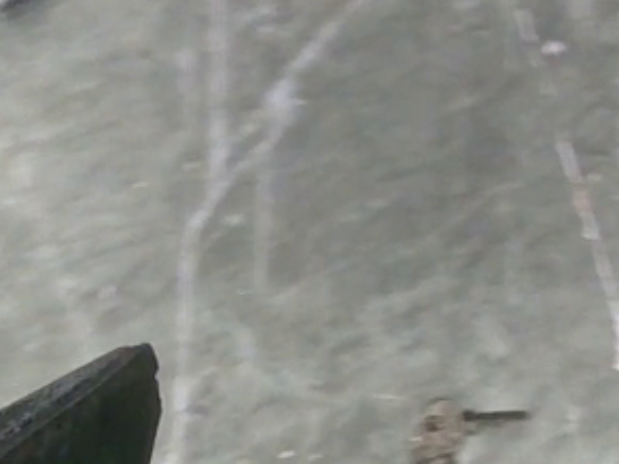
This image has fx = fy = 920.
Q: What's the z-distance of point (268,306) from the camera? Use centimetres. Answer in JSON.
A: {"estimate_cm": 38.5}
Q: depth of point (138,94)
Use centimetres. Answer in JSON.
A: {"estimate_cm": 40.3}
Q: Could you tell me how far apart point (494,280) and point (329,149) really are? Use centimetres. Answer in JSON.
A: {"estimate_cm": 9.0}
